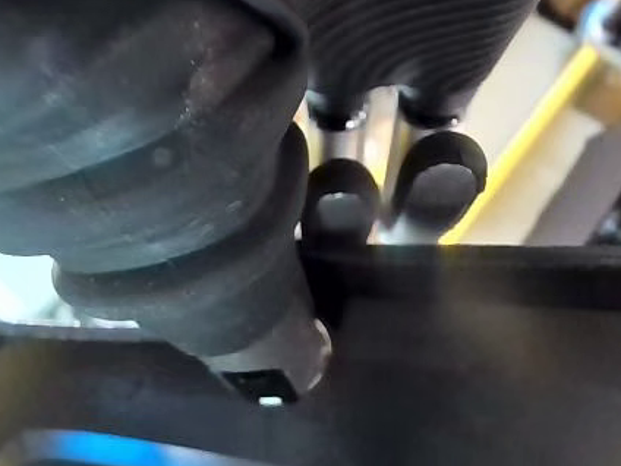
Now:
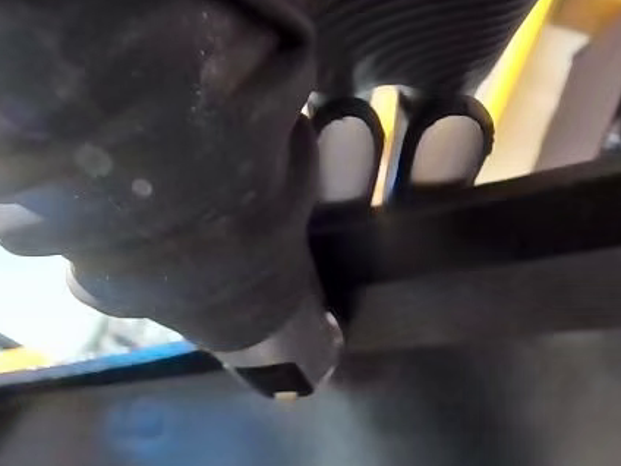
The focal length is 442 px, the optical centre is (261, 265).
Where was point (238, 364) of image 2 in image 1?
on the gripper
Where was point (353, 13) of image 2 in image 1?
on the gripper
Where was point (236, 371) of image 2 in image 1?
on the gripper
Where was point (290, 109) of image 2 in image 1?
on the gripper
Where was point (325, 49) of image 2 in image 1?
on the gripper
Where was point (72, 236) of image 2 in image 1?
on the gripper
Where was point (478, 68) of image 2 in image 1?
on the gripper
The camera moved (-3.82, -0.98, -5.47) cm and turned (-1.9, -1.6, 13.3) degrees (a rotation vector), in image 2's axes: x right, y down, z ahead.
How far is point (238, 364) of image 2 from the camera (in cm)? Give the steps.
Same point in image 1: it moves with the camera, so can't triangulate
Depth ≈ 9.2 cm
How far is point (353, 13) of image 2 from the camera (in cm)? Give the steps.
Same point in image 1: it moves with the camera, so can't triangulate
Depth ≈ 7.2 cm
